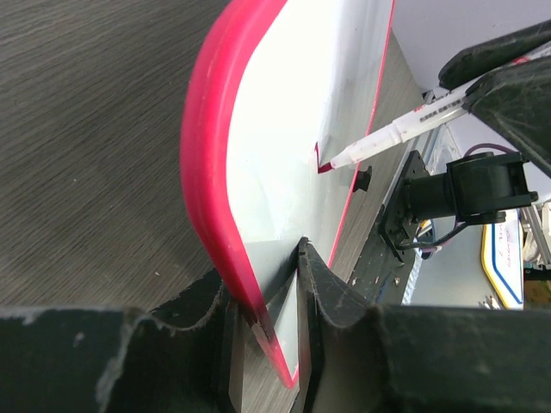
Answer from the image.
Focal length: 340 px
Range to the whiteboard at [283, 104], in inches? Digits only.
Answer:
3.7
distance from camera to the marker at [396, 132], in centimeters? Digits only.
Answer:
13.2
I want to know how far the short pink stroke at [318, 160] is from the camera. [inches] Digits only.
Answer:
6.0
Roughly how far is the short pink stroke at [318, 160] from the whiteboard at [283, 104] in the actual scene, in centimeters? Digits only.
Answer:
6.1
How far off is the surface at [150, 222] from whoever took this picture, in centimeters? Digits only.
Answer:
23.1
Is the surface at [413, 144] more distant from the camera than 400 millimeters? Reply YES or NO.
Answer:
YES
